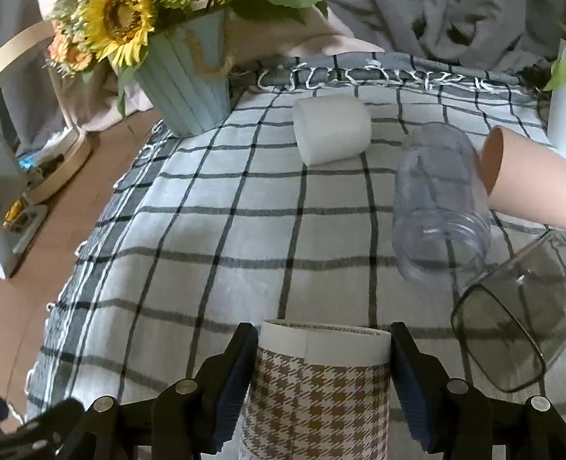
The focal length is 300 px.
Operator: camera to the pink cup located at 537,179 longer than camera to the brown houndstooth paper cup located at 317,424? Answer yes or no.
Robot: Yes.
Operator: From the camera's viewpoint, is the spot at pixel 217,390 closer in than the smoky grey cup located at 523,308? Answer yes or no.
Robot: Yes.
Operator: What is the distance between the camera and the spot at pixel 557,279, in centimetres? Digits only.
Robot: 15
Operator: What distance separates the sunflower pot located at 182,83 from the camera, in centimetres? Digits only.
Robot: 30
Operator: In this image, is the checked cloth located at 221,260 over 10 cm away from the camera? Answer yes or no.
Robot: Yes.
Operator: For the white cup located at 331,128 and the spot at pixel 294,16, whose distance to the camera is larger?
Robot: spot at pixel 294,16
